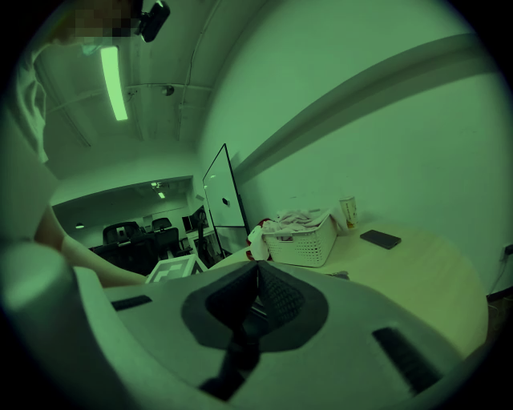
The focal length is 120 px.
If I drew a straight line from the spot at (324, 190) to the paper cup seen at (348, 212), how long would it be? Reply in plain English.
Roughly 0.9 ft.

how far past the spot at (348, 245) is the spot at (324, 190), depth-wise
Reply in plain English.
1.1 ft farther.

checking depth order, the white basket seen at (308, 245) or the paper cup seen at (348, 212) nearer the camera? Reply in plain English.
That's the white basket.

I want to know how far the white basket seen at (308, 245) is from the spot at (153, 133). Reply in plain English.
12.4 ft

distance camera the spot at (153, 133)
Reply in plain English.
About 7.2 ft from the camera.

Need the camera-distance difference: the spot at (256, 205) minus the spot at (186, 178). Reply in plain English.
Just about -4.5 ft.

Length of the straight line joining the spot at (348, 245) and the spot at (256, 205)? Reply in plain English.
3.6 ft

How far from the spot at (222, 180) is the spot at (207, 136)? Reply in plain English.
Somewhere around 4.1 ft.

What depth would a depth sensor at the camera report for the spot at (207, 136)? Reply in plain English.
Depth: 6.5 ft.

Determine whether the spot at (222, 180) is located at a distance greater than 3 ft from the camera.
Yes

